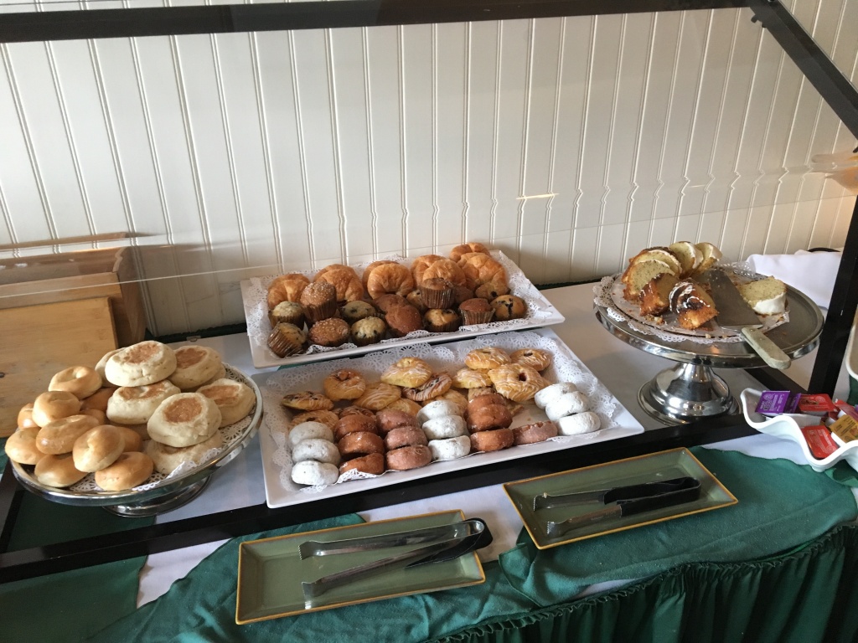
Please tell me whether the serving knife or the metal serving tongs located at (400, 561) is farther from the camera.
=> the serving knife
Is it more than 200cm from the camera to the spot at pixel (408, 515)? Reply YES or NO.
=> NO
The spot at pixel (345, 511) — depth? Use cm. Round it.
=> 111cm
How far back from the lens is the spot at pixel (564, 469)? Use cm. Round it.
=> 118cm
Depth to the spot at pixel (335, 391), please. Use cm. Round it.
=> 128cm
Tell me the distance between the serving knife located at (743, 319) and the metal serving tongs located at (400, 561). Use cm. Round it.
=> 57cm
